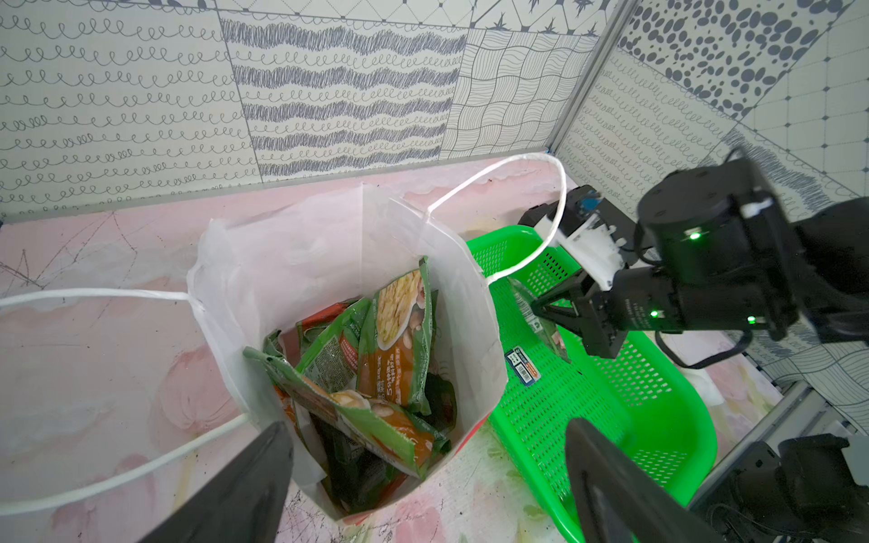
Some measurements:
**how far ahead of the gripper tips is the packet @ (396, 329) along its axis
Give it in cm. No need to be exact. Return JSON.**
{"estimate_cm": 17}

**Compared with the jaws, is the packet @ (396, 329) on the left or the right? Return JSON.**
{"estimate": "left"}

